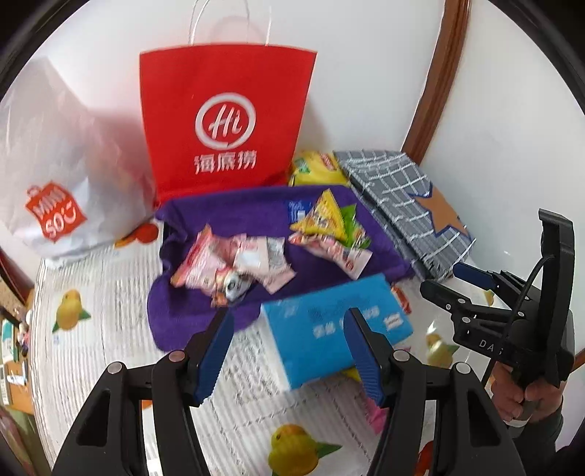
Q1. how far between the point at (376, 70) and the purple cloth at (205, 314)
(in inches)
A1. 23.7 in

Q2. how far between the red bag at (223, 121) and the point at (351, 123)
(in inches)
A2. 14.1 in

Q3. how far between the point at (227, 85) and the point at (352, 331)
(in inches)
A3. 11.8 in

Q4. how far between the point at (322, 439) and the point at (320, 311)
(in inches)
A4. 5.8 in

Q5. Estimate depth: the red bag at (223, 121). (in inches)
A5. 10.2 in

Q6. Please verify whether the lens is less than 2 in from the point at (352, 331). Answer yes or no.
A6. no

